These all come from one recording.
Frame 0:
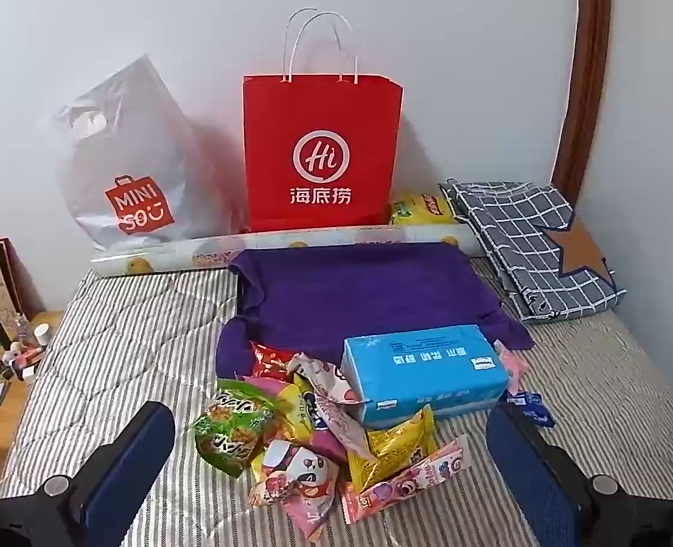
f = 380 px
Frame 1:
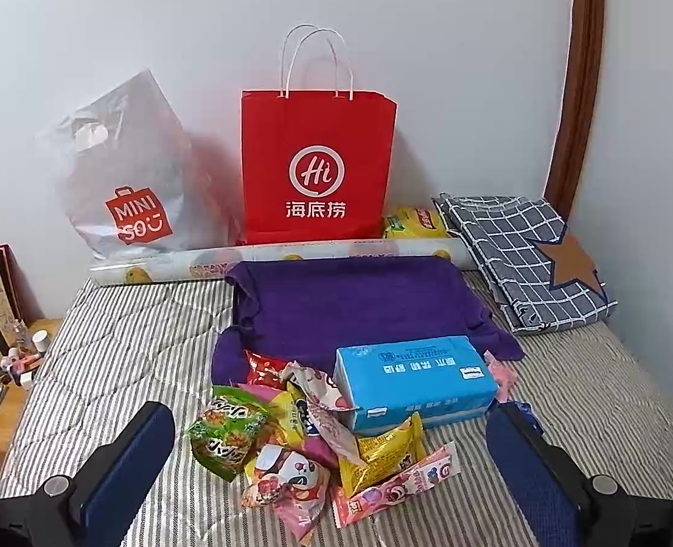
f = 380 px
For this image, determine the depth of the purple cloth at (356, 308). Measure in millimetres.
approximately 530 millimeters
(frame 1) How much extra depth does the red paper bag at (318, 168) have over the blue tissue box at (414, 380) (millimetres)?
approximately 215 millimeters
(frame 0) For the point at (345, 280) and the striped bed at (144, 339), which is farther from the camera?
the point at (345, 280)
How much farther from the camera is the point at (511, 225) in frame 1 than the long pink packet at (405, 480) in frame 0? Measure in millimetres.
399 millimeters
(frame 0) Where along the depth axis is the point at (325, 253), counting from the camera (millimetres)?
approximately 559 millimeters
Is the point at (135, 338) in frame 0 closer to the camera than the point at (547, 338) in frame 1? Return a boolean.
true
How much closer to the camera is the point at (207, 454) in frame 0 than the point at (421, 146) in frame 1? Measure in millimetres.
432 millimeters
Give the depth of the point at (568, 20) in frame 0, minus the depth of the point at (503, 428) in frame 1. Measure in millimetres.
458 millimeters
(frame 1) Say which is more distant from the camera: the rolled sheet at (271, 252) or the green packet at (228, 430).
the rolled sheet
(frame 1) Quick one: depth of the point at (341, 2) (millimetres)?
approximately 521 millimeters
